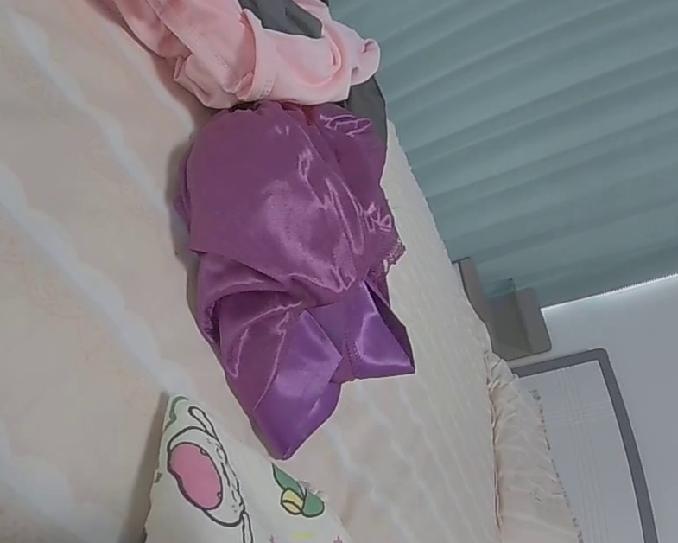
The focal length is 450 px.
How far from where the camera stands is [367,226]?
25.6 centimetres

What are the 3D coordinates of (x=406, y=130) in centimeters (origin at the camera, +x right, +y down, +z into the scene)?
(24.1, -47.8, 158.9)

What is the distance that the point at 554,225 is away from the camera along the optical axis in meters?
1.796

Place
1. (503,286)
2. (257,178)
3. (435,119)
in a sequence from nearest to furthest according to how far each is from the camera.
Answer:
1. (257,178)
2. (435,119)
3. (503,286)

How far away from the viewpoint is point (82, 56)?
0.670ft

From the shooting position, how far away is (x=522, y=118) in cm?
153.6

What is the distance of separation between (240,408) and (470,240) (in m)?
1.768

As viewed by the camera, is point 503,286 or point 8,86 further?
point 503,286

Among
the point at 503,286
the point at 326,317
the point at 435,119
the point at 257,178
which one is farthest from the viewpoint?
the point at 503,286

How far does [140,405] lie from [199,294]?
6.7cm

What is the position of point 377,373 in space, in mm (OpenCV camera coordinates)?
(28, 69, 314)

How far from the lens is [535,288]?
202.2 cm

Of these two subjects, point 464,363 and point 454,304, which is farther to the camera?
point 454,304

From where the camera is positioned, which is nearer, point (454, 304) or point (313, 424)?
point (313, 424)

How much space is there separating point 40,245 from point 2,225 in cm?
1.7

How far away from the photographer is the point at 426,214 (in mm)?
1289

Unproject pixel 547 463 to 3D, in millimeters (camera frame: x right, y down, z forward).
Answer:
(694, 566, 1361)

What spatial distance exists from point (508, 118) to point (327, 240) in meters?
1.517

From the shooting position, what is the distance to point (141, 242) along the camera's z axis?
197mm

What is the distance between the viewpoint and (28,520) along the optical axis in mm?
100

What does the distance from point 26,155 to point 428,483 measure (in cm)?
53.5

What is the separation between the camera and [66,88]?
0.184m

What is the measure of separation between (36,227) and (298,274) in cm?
12.0
